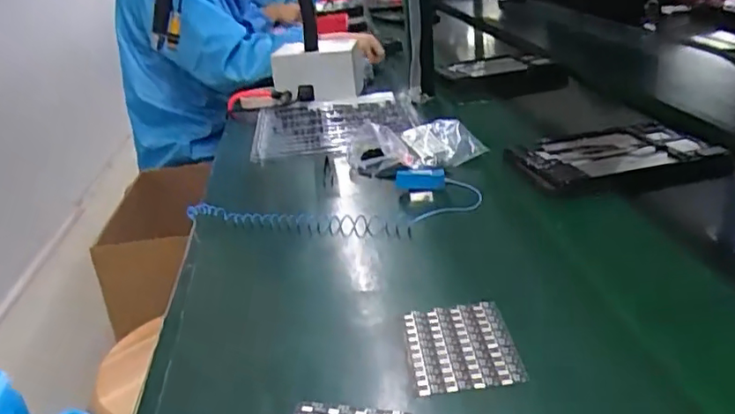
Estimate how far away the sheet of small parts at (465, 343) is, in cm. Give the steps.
Edges: (407, 354), (513, 340)
Actual span ≈ 8.3 cm
Span in pixels = √((513 − 407)² + (354 − 340)²) = 107 px
Focal length ≈ 590 px
Distance = focal length × actual span ÷ span in pixels = 590 × 8.3 ÷ 107 = 45.8 cm
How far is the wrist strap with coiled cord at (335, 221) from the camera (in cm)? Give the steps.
Edges: (193, 221), (452, 178)
Actual span ≈ 32.4 cm
Span in pixels = √((452 − 193)² + (221 − 178)²) = 263 px
Distance = focal length × actual span ÷ span in pixels = 590 × 32.4 ÷ 263 = 72.7 cm
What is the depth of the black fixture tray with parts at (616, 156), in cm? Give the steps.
Edges: (518, 169), (723, 147)
Actual span ≈ 27.2 cm
Span in pixels = √((723 − 518)² + (169 − 147)²) = 206 px
Distance = focal length × actual span ÷ span in pixels = 590 × 27.2 ÷ 206 = 77.9 cm
